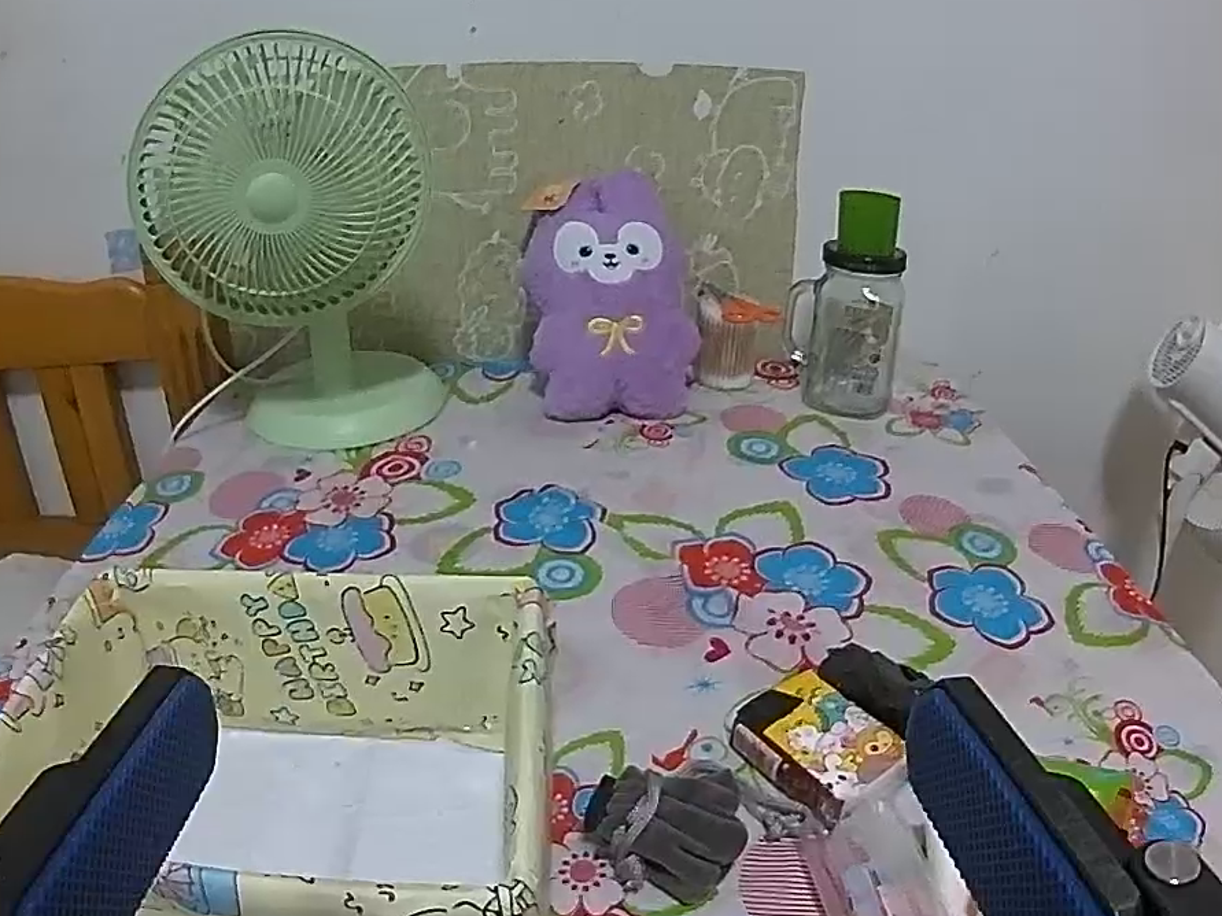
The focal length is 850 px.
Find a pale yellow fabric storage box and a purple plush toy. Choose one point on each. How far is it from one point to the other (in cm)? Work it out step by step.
Pale yellow fabric storage box: at (401, 660), depth: about 34.2 cm
Purple plush toy: at (606, 263), depth: about 68.6 cm
Difference in the image plane: about 25.7 cm
Depth difference = 68.6 - 34.2 = 34.4 cm
Total distance = sqrt(difference in the image plane^2 + depth difference^2) = sqrt(25.7^2 + 34.4^2) = 42.9 cm
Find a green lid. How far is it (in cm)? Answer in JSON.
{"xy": [866, 214], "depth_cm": 63.0}
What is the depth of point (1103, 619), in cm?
42.9
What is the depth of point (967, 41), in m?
0.687
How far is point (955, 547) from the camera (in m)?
0.511
